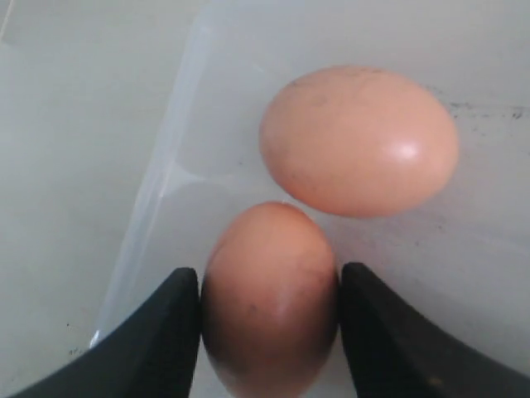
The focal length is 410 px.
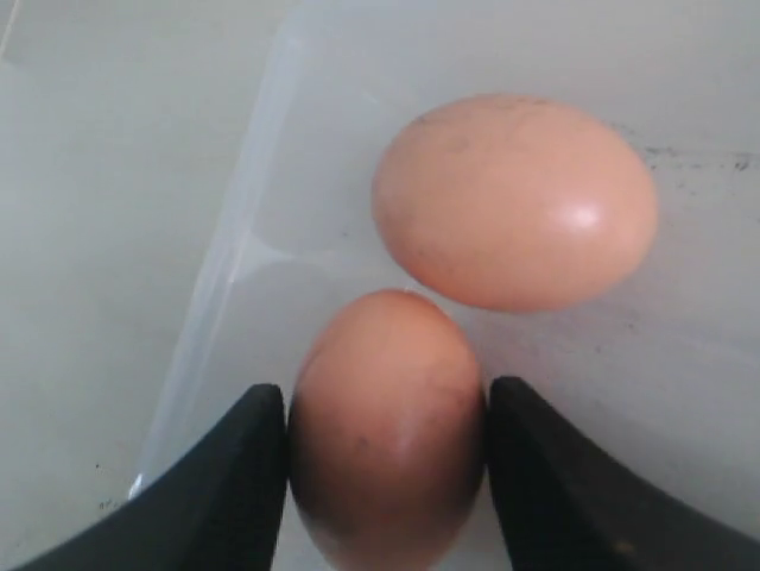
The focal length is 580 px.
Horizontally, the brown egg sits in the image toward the right.
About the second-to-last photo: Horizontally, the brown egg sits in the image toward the right.
